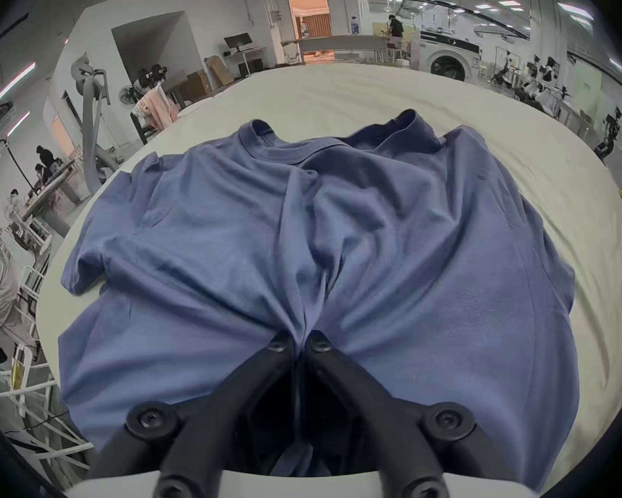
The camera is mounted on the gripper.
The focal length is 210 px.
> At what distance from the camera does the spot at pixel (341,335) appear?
That's 14.6cm.
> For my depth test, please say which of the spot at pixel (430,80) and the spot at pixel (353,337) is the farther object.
It's the spot at pixel (430,80).
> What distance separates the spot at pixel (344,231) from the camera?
The spot at pixel (344,231) sits about 17.8cm away.
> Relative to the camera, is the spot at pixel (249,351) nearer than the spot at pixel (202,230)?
yes
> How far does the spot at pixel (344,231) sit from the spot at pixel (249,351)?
That's roughly 12.7cm.
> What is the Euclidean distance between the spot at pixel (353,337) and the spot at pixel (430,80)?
Just about 81.1cm.
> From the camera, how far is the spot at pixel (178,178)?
It's roughly 22.8cm from the lens.
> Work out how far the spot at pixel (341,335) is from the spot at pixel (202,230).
approx 16.9cm
